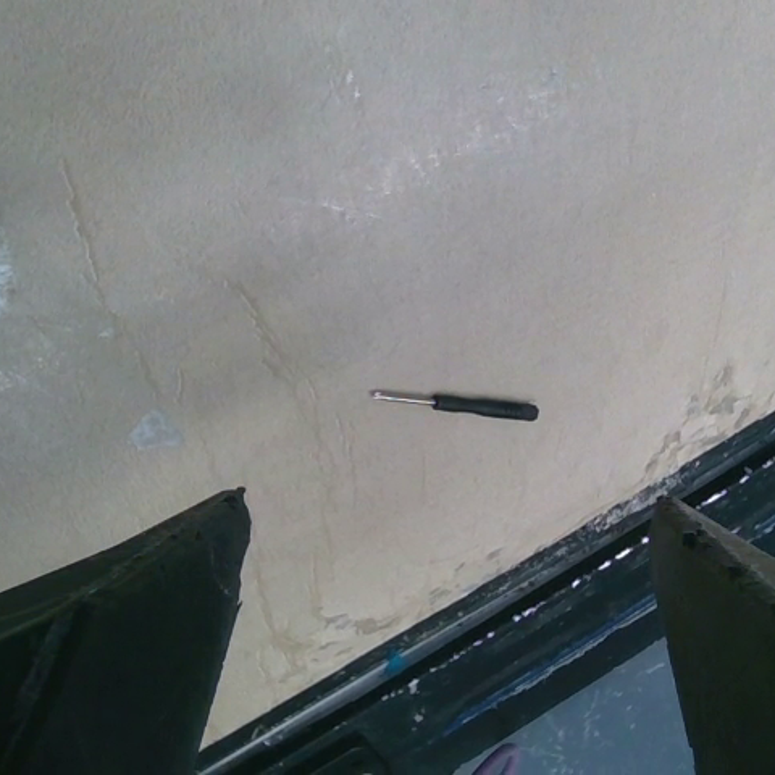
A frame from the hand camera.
- right shift needed to reach the small screwdriver? Yes or no?
- yes
- Determine the axial distance between the fingertips and the small screwdriver.
- 12.2 cm
